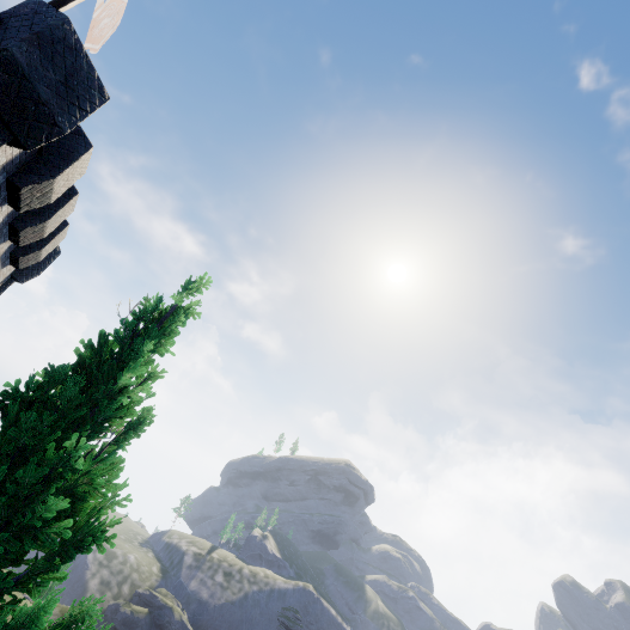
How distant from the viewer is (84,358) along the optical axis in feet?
15.1

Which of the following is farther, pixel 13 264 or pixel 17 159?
pixel 13 264

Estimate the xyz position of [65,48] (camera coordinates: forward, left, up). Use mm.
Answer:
(6169, 4088, 4328)

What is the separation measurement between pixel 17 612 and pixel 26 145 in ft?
21.5

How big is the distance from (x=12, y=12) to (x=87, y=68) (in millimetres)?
1244

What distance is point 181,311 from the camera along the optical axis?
5160 mm

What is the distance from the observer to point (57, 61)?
614 cm

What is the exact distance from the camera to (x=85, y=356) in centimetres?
462

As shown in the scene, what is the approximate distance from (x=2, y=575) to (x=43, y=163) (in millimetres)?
7588

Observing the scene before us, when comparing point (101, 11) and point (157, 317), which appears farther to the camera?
point (101, 11)

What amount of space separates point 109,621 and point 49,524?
10497 centimetres

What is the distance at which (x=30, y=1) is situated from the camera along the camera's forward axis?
21.1ft

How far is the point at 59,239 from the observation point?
1297cm

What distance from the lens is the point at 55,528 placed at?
3602 millimetres

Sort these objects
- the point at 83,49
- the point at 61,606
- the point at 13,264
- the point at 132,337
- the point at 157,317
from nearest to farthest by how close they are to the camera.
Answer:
1. the point at 132,337
2. the point at 157,317
3. the point at 83,49
4. the point at 13,264
5. the point at 61,606

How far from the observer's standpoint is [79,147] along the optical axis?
8.42m

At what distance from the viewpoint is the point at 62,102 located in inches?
252

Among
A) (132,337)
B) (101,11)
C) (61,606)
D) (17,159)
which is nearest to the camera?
(132,337)

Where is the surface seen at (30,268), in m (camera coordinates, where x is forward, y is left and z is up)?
(14.20, 10.47, 1.74)

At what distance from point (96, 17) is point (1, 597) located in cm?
1155

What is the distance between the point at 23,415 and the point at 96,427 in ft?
3.18

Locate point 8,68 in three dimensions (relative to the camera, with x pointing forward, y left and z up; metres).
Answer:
(5.65, 4.54, 3.64)

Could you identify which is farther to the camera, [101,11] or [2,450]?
[101,11]
